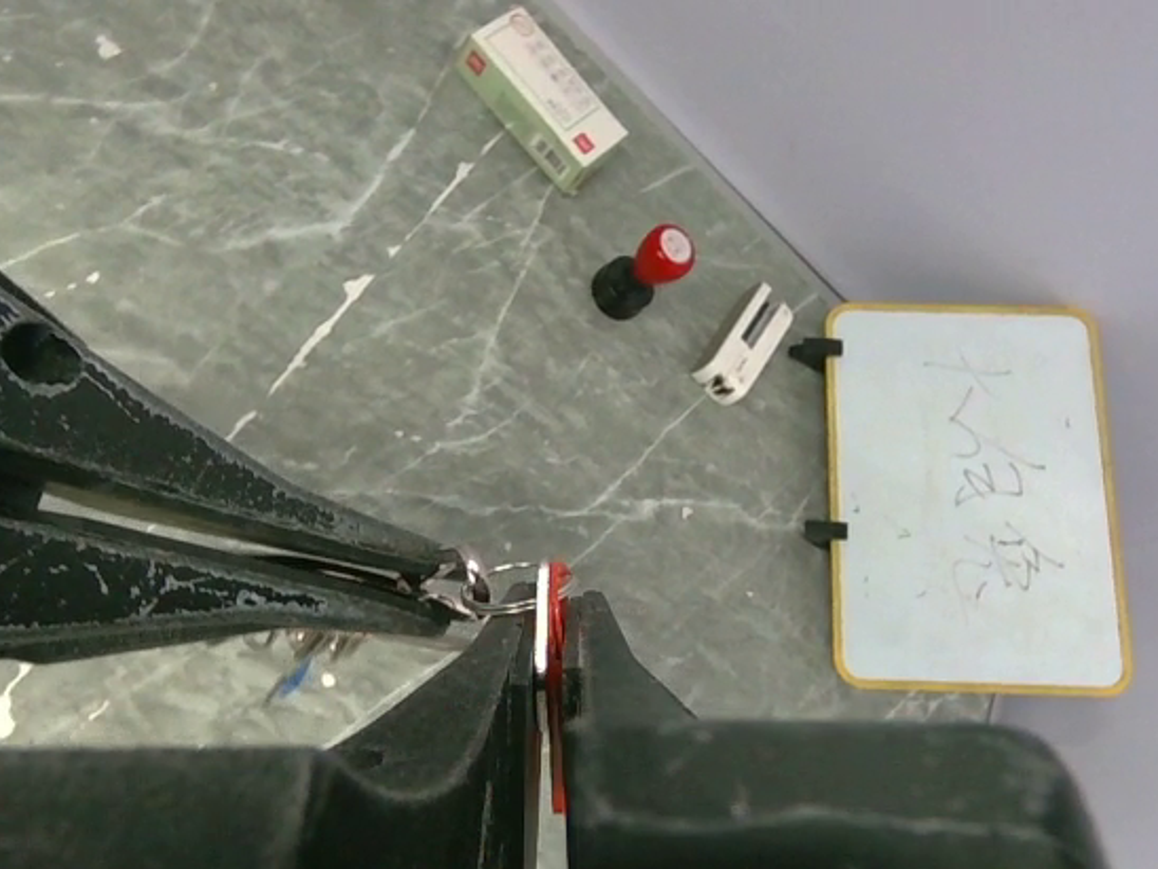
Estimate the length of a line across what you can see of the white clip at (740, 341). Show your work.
Actual size ≈ 4.1 cm
Endpoints: (723, 330), (767, 360)
Size in the image = √((767 − 723)² + (360 − 330)²) = 53 px
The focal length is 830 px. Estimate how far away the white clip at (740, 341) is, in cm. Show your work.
Depth = focal length × actual size ÷ size in the image = 830 × 4.1 ÷ 53 = 64.2 cm
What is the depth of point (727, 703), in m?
0.569
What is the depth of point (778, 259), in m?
0.689
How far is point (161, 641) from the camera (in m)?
0.119
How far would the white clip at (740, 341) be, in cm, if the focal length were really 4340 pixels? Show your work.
Depth = focal length × actual size ÷ size in the image = 4340 × 4.1 ÷ 53 = 335.7 cm
